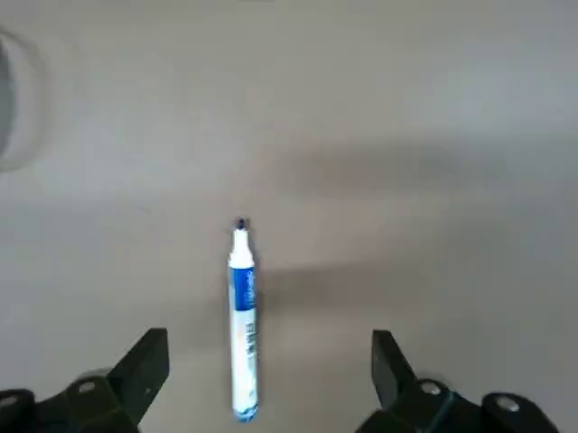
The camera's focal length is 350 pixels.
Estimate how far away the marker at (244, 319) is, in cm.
23.3
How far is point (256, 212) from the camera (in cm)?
23.6
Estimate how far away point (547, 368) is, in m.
0.249
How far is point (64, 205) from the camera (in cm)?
23.7
